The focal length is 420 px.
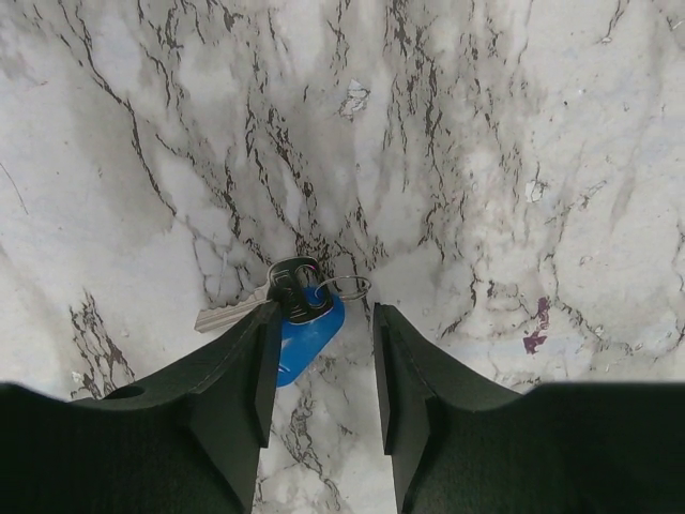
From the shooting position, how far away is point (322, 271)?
0.498ft

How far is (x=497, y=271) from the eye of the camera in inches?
6.10

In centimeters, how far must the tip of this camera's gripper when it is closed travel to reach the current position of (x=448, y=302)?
4.7

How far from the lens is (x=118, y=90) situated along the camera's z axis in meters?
0.127

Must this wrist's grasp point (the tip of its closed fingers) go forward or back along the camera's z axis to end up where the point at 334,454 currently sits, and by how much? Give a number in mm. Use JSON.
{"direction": "forward", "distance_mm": 35}

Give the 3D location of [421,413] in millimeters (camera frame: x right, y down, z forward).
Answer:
(13, 26, 72)

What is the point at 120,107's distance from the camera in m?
0.129

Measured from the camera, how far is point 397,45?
0.126 m

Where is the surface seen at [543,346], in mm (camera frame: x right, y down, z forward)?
(79, 34, 168)

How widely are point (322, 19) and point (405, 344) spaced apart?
0.314 ft

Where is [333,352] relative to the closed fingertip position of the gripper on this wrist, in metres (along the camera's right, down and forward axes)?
(0.002, 0.017, 0.015)

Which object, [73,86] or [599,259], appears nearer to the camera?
[73,86]

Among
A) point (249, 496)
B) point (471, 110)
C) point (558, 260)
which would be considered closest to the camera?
point (249, 496)

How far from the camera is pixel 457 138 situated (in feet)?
0.449

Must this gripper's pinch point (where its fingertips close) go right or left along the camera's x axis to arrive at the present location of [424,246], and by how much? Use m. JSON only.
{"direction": "right", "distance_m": 0.035}

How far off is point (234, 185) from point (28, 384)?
11.8 cm

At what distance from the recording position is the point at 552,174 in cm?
14.3

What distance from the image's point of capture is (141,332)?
0.157 meters

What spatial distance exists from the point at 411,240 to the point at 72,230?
11.7cm

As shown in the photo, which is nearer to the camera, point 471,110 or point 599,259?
point 471,110

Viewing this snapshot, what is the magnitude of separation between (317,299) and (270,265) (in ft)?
0.069

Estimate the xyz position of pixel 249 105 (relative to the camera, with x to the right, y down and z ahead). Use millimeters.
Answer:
(-30, -49, 130)

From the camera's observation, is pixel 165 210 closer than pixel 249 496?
No

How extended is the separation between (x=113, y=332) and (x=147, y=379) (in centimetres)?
8.9

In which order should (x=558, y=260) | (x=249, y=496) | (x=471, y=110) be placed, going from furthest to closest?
(x=558, y=260) > (x=471, y=110) > (x=249, y=496)

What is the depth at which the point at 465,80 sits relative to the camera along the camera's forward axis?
5.14 inches

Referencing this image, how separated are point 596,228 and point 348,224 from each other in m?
0.090
